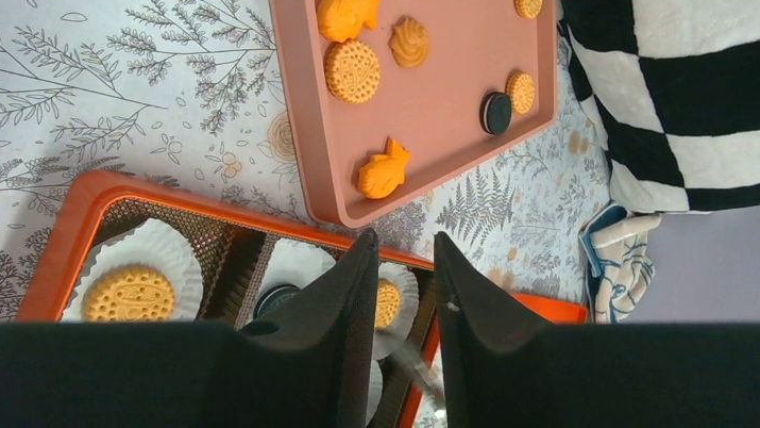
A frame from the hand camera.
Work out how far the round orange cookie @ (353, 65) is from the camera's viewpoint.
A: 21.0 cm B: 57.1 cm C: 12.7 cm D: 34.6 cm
D

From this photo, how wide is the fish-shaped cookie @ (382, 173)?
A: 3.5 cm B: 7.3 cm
A

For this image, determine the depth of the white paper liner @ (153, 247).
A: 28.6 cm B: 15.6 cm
A

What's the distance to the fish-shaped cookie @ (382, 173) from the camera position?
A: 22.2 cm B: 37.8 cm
B

